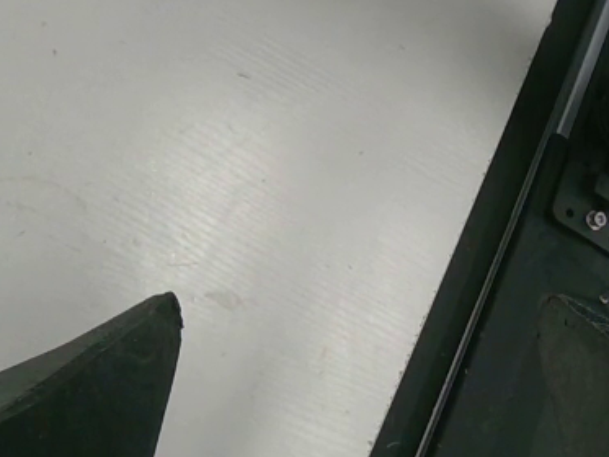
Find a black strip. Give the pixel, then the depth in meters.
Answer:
[492,372], 0.397 meters

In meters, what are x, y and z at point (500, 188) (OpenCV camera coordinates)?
(0.133, -0.027, 0.425)

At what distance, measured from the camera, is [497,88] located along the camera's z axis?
0.431m

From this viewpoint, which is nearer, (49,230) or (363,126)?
(49,230)

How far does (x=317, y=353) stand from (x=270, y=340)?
29 millimetres

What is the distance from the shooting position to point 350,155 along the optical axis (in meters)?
0.394

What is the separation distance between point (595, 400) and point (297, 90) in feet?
1.017

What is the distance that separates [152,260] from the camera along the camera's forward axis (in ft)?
1.162

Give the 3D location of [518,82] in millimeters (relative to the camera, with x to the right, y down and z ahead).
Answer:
(150, -102, 437)

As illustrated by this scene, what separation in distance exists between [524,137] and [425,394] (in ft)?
0.622

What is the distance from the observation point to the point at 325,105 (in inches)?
15.53

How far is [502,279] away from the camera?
0.410m

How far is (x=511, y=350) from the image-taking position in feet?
1.322

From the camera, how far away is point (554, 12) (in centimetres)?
45.8

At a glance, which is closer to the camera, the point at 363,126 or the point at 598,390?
the point at 598,390

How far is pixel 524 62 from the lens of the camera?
0.441 meters

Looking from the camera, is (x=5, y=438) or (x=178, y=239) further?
(x=178, y=239)

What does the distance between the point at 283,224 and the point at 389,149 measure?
0.279ft
